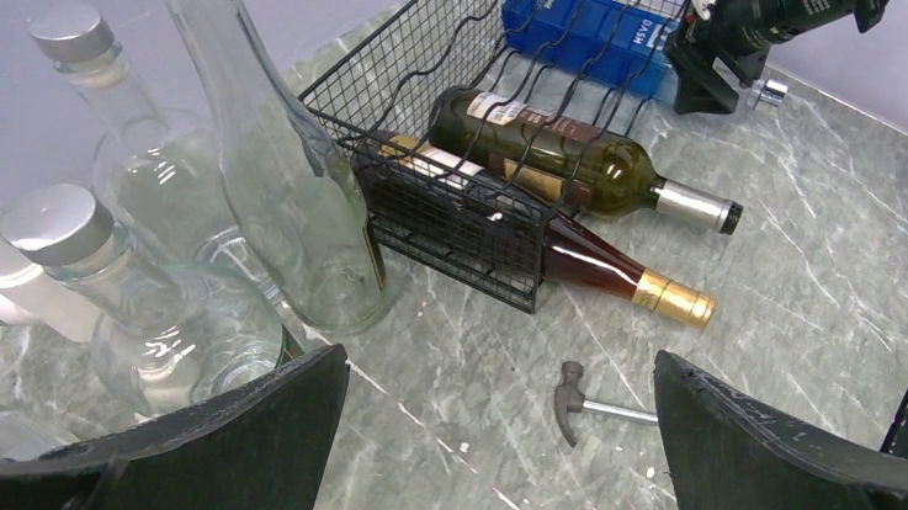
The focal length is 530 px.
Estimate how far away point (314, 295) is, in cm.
39.2
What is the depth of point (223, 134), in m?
0.287
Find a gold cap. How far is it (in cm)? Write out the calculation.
Position in the image: (665, 296)
Edge pixels: (639, 285), (711, 315)
Size in pixels = sqrt((711 - 639)^2 + (315 - 285)^2) = 78 px
Physical size ≈ 6.1 cm
Distance from the camera = focal length * physical size / size in pixels = 530 * 6.1 / 78 = 41.4 cm
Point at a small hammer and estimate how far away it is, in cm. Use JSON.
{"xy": [571, 403], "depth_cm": 41.2}
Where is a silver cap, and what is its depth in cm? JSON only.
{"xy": [56, 224], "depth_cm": 20.2}
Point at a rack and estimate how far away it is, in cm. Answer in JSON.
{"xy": [436, 48], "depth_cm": 64.0}
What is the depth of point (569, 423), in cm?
41.9
